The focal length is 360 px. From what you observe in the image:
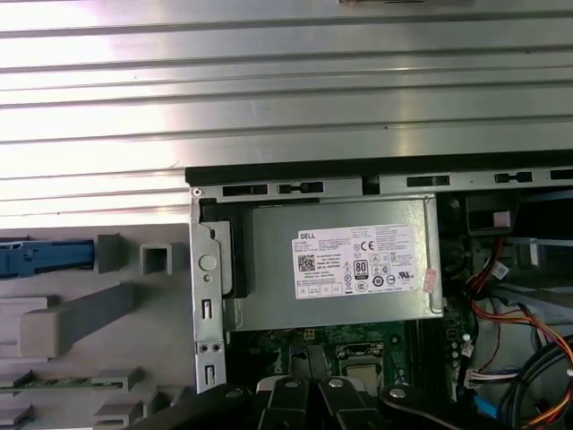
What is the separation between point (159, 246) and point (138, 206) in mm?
71

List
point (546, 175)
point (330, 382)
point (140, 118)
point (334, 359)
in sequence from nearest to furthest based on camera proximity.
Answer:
point (330, 382)
point (546, 175)
point (334, 359)
point (140, 118)

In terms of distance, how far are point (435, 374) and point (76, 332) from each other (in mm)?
329

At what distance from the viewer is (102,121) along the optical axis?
37.7 cm

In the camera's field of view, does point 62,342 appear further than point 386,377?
No

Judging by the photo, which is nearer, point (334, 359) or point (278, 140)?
point (334, 359)

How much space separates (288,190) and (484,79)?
1.031ft

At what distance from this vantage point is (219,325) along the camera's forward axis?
0.204m

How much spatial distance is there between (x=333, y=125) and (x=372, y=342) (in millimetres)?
231

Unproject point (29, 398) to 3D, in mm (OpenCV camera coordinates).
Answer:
(-263, 183, 359)

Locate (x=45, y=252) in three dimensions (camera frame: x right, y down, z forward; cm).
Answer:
(-18.2, 2.5, 26.3)

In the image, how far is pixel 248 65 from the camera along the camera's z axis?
0.383 metres

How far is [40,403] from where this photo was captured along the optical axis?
14.13 inches

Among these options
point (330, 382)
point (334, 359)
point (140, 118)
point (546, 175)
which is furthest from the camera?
point (140, 118)

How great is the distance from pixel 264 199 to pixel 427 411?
5.65 inches

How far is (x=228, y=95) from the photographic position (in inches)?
15.03

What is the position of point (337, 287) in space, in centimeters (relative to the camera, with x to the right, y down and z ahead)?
(3.1, 4.3, 22.1)

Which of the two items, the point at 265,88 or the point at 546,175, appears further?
the point at 265,88

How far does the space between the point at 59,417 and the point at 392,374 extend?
343mm

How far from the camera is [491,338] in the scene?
1.157 feet

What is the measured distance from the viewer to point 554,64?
0.391 m

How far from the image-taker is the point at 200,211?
0.209 metres

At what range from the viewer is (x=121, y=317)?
344mm
